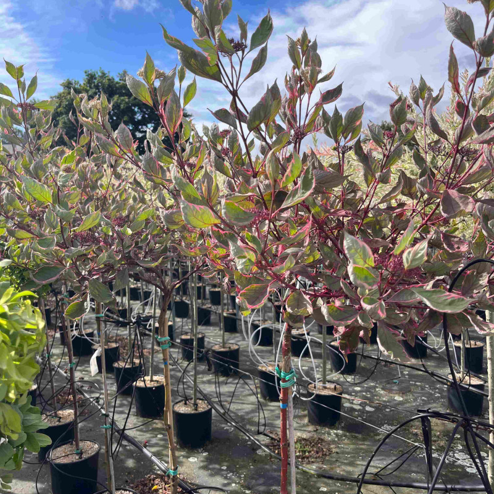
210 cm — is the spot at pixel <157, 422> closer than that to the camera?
No.

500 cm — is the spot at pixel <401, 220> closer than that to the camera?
Yes.

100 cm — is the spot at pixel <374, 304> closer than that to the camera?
No.

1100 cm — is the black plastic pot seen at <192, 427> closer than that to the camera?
Yes.

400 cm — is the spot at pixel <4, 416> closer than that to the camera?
Yes.

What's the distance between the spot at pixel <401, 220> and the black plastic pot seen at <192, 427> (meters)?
2.654

